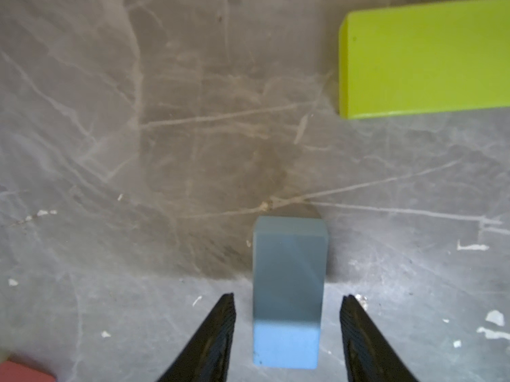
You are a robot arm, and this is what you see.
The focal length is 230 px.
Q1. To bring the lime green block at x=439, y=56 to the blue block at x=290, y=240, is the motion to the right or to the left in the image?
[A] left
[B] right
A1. [A] left

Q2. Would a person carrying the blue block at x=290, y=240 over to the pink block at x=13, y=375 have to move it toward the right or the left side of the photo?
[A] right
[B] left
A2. [B] left

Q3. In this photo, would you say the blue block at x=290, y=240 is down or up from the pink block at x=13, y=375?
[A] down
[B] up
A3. [B] up

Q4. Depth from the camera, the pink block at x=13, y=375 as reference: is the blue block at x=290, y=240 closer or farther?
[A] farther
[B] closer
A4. [B] closer

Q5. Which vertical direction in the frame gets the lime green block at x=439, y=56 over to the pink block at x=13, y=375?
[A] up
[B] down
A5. [B] down

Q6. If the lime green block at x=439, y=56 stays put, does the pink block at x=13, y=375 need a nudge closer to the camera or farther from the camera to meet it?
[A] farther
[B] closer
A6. [B] closer

